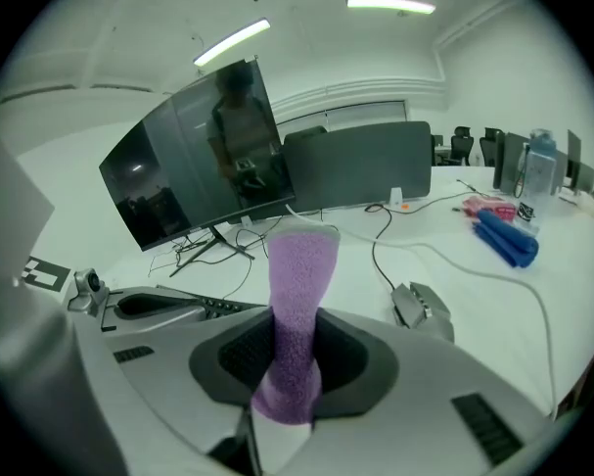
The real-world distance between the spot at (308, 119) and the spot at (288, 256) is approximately 3.499 metres.
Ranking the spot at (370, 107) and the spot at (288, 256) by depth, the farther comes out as the spot at (370, 107).
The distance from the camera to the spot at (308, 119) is 2.561 metres.
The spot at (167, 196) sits 0.335 metres from the camera.
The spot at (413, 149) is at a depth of 0.327 metres.
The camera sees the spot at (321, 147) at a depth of 0.392 metres.
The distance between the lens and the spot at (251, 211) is 0.381 metres.
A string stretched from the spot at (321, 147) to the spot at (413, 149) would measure 0.277 metres.
